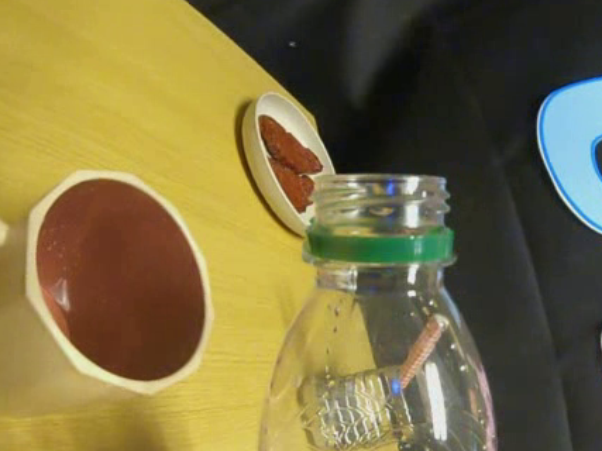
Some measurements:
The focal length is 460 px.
How far is the small pale dish seen at (285, 164) from point (477, 448)?
577 mm
Please tell me whether the small pale dish seen at (285, 164) or point (477, 448) is farther from the camera.
the small pale dish seen at (285, 164)
Which one's further back, point (511, 293) or point (158, 410)?
point (511, 293)
